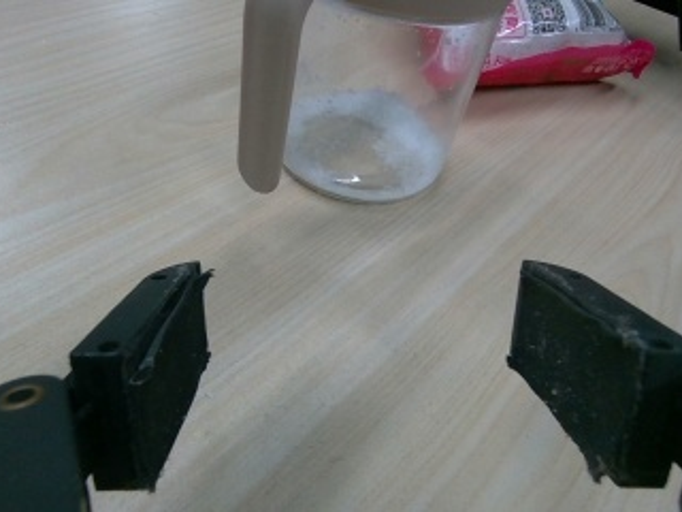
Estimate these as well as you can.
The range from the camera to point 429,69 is 150 mm.
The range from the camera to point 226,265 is 160 mm.
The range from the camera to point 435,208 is 197 mm.
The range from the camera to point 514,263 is 183 mm.
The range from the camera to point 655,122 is 280 mm.
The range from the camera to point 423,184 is 194 mm.
